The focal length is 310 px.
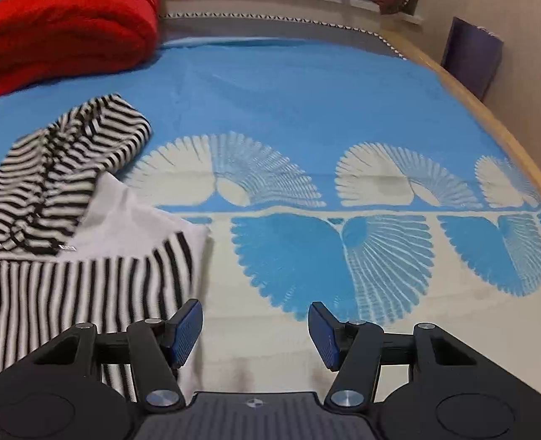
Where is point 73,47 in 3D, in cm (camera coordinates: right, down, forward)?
(-43.1, -39.2, 51.9)

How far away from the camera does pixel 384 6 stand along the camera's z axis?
96.0 centimetres

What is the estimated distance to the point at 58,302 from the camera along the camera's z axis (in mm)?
259

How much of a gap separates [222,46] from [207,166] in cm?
49.1

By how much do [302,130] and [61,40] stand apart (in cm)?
56.6

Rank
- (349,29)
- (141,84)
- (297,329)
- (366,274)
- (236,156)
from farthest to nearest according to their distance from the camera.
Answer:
1. (349,29)
2. (141,84)
3. (236,156)
4. (366,274)
5. (297,329)

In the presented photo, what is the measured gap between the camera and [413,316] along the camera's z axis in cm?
30.8

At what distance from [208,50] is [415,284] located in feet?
2.315

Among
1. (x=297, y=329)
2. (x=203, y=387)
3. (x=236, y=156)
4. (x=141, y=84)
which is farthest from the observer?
(x=141, y=84)

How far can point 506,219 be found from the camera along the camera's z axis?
43.5 centimetres

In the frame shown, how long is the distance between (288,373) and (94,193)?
0.293 metres

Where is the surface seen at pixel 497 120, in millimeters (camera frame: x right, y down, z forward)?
(589, -265, 626)

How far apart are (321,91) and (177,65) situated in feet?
1.076

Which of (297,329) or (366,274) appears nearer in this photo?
(297,329)

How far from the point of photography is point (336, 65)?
28.40 inches

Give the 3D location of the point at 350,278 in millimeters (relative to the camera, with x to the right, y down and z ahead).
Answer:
(88, 63, 332)

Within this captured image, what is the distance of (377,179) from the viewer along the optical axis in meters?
0.447

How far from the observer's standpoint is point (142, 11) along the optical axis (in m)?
0.553

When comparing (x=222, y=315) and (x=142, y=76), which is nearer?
(x=222, y=315)

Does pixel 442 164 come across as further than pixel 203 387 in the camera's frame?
Yes

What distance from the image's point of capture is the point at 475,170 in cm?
51.1

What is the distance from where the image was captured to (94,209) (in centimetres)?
33.0

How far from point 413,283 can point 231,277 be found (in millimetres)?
211
